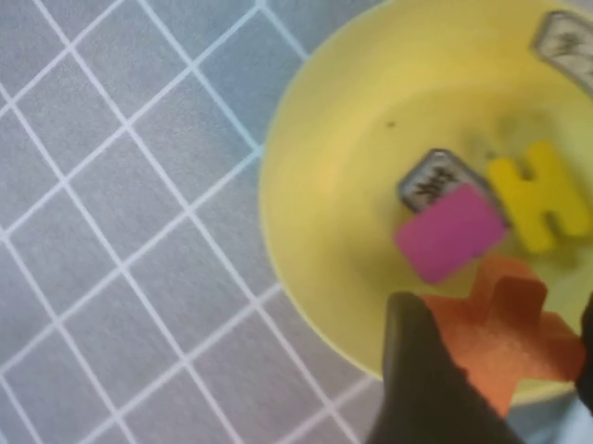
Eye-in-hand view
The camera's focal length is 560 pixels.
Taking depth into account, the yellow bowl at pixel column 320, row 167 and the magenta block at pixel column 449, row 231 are 0.053 m apart.
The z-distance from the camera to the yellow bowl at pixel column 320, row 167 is 0.211 m.
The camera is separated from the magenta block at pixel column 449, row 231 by 0.202 m.
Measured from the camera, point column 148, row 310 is 0.243 m away.
